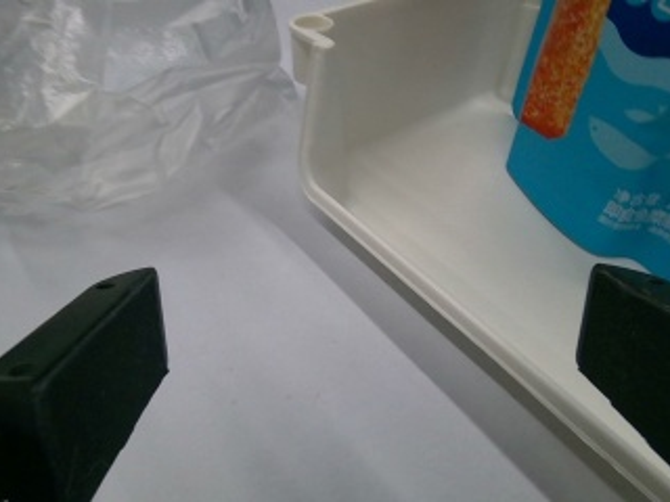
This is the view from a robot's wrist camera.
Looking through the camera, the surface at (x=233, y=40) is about 20.1 cm away.
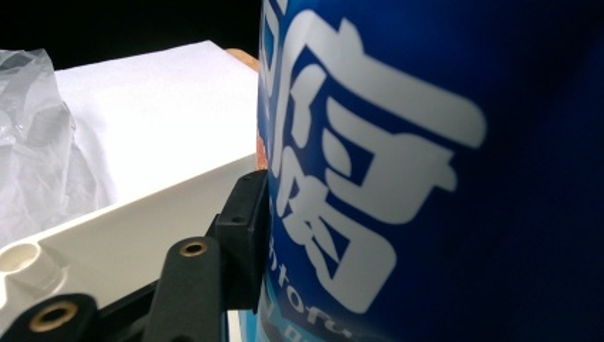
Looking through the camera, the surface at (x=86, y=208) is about 26.0 cm away.
